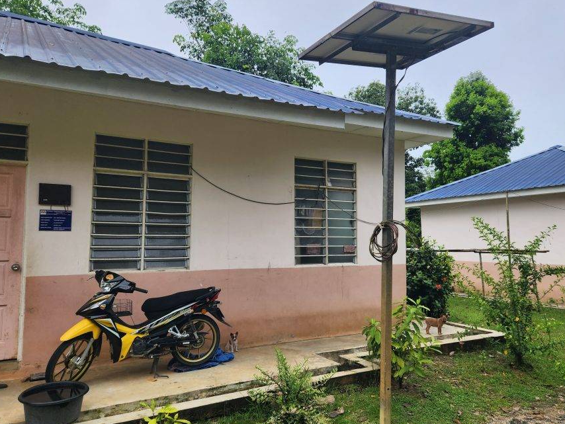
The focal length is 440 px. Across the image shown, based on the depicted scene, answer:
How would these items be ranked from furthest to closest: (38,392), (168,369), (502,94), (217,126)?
(502,94), (217,126), (168,369), (38,392)

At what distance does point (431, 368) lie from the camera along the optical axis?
5.24 meters

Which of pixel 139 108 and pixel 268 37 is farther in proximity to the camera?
pixel 268 37

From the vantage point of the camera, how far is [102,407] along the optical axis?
375 cm

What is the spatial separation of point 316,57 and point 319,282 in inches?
140

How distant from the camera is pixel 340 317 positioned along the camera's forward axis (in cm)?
648

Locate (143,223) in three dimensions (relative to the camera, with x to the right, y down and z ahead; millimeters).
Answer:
(-1640, 129, 5225)

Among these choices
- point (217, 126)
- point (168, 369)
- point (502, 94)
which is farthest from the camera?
point (502, 94)

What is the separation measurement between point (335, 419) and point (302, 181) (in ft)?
11.0

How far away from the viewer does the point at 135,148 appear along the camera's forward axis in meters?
5.22

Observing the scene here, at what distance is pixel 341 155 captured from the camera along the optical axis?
21.7 ft

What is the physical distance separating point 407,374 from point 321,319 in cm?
170

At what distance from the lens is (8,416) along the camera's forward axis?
11.9 ft

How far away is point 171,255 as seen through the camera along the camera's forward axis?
5.39 metres

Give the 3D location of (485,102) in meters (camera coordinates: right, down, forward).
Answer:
(8.74, -4.70, 18.35)

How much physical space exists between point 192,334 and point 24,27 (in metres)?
4.64

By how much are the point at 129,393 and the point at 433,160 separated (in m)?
18.0

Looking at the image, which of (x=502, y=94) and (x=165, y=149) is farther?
(x=502, y=94)

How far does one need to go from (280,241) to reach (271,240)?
0.44 ft

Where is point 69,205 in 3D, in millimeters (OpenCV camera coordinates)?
(-2307, -75, 4818)

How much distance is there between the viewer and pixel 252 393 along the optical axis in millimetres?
3940

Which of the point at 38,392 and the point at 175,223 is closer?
the point at 38,392

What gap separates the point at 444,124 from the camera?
6.53 metres
